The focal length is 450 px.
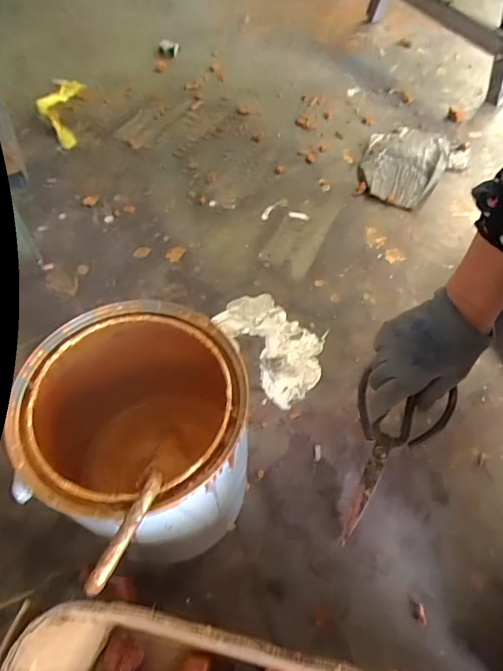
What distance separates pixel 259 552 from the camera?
450 millimetres

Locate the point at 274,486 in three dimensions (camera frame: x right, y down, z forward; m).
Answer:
(0.025, 0.163, 0.487)

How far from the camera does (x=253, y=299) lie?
63.3 centimetres

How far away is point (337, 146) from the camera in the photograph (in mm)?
847

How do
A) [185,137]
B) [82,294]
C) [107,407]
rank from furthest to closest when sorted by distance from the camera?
[185,137]
[82,294]
[107,407]

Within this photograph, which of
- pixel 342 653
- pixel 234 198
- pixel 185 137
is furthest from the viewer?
pixel 185 137

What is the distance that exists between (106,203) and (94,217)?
0.107 feet

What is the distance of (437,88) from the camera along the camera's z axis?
0.993m

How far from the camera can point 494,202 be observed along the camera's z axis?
0.380 metres

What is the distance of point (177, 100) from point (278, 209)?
0.394 meters

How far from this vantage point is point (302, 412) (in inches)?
20.94

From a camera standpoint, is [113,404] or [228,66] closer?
[113,404]

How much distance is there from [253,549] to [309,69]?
1.002 m

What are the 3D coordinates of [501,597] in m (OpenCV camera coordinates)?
(0.235, 0.246, 0.422)

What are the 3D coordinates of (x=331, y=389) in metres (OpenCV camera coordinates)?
(0.098, 0.066, 0.552)

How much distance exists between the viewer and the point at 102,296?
626 millimetres

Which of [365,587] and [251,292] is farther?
[251,292]

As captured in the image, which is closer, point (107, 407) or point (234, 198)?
point (107, 407)

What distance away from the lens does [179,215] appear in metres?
0.731

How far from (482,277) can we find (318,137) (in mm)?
568

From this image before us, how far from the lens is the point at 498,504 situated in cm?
48.0

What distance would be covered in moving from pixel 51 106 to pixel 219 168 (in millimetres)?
408

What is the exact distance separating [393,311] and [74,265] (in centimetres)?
47.0
